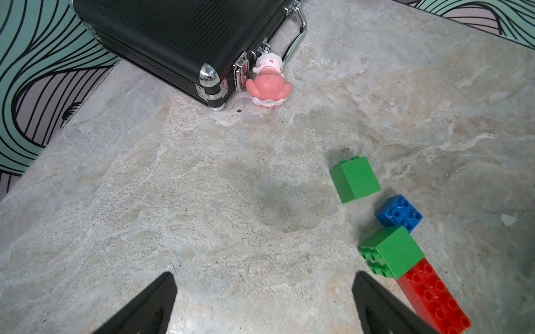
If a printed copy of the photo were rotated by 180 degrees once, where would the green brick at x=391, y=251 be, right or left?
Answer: left
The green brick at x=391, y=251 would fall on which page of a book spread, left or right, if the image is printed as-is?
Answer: right
